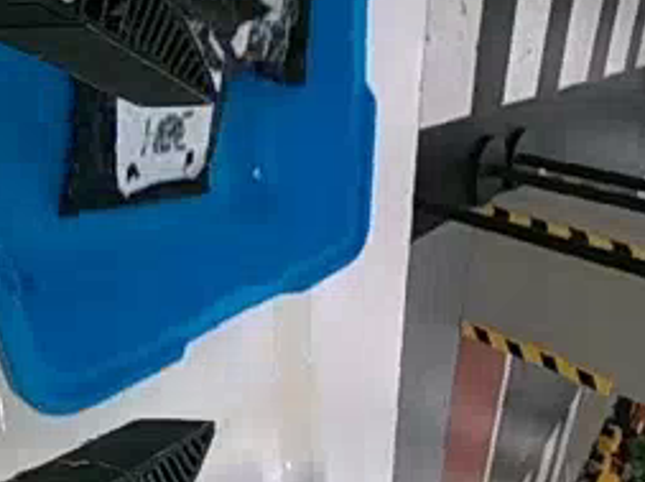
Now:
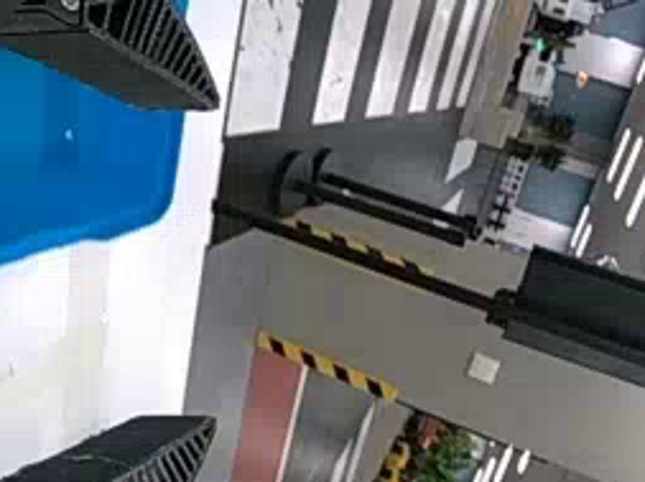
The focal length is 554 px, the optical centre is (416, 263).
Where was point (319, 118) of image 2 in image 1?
[510, 97]
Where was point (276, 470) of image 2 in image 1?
[486, 453]
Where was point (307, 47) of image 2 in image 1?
[493, 24]
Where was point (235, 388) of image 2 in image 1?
[443, 376]
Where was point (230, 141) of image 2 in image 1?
[423, 135]
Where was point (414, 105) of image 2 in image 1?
[610, 67]
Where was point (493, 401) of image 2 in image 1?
out of view
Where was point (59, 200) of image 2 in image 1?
[253, 250]
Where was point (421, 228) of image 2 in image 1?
[631, 204]
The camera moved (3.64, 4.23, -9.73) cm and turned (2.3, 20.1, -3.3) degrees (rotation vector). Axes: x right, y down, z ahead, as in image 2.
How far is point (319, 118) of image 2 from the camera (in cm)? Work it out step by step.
Same point in image 1: (510, 97)
Lens distortion: small
Without the rotation = (510, 97) rotated by (-2.3, -20.1, 3.3) degrees = (323, 121)
Shift in x = 323 - 319 = 4 px, too small to triangulate
Depth ≈ 274.5 cm
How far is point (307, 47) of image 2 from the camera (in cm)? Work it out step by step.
Same point in image 1: (493, 24)
Lens distortion: small
Without the rotation = (493, 24) rotated by (-2.3, -20.1, 3.3) degrees = (310, 47)
Shift in x = 310 - 307 = 3 px, too small to triangulate
Depth ≈ 235.3 cm
